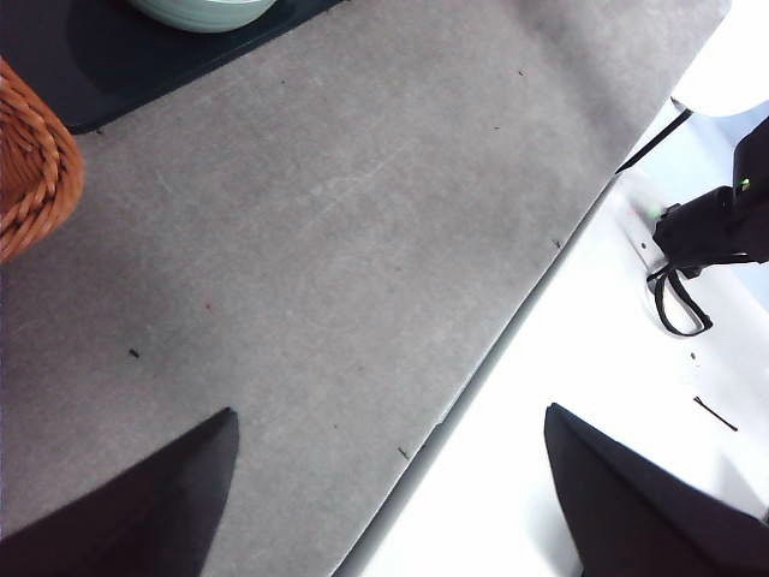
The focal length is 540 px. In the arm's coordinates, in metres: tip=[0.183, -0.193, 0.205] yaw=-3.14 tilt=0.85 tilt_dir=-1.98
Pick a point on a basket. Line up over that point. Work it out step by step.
Basket: pixel (41, 161)
Going straight down, the gripper lands at: (243, 479)
Gap right in the picture ≈ -0.106 m
Gap up in the picture ≈ 0.114 m
Picture right, in the arm's axes = (cos(yaw), sin(yaw)) = (cos(-3.14), sin(-3.14)) = (-1.000, -0.002)
Picture up, in the arm's axes = (-sin(yaw), cos(yaw)) = (0.002, -1.000)
Move = gap right × picture right + gap up × picture up = -0.106 × (-1.000, -0.002) + 0.114 × (0.002, -1.000) = (0.106, -0.114) m
New position = tip + move = (0.183, -0.193) + (0.106, -0.114) = (0.289, -0.307) m
Distance to move = √(0.106² + (-0.114)²) = 0.156 m
Lined up to begin with (within 0.02 m)? 0.156 ≥ 0.02, so no
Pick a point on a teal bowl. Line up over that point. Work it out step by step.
Teal bowl: pixel (201, 23)
Going straight down, the gripper lands at: (243, 479)
Gap right in the picture ≈ -0.058 m
Gap up in the picture ≈ 0.242 m
Picture right, in the arm's axes = (cos(yaw), sin(yaw)) = (cos(-3.14), sin(-3.14)) = (-1.000, -0.002)
Picture up, in the arm's axes = (-sin(yaw), cos(yaw)) = (0.002, -1.000)
Move = gap right × picture right + gap up × picture up = -0.058 × (-1.000, -0.002) + 0.242 × (0.002, -1.000) = (0.058, -0.242) m
New position = tip + move = (0.183, -0.193) + (0.058, -0.242) = (0.241, -0.435) m
Distance to move = √(0.058² + (-0.242)²) = 0.249 m
Lined up to begin with (within 0.02 m)? 0.249 ≥ 0.02, so no
